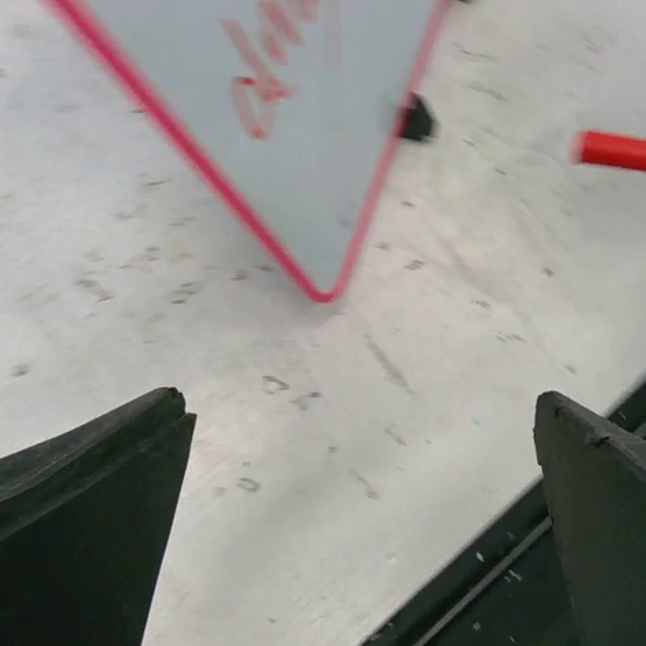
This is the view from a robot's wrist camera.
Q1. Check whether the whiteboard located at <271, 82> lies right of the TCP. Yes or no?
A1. No.

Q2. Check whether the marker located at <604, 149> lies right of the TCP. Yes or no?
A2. Yes.

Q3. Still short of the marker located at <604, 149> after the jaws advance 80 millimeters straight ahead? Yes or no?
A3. Yes.

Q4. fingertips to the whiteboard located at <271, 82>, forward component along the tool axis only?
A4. 17.5 centimeters.

